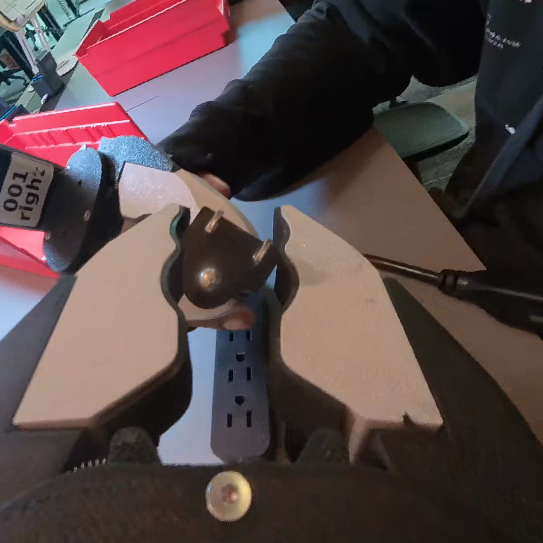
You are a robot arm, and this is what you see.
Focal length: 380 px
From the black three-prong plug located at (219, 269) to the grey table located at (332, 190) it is 0.296 metres.
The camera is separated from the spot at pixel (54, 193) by 0.215 metres.
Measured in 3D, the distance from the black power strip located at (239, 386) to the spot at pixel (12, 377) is 0.203 metres.
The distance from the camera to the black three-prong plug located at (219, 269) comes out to 0.098 metres.
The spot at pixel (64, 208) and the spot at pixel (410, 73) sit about 0.344 metres from each other.
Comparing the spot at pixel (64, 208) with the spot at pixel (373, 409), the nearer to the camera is the spot at pixel (373, 409).
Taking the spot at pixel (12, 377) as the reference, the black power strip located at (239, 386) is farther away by 0.193 metres.
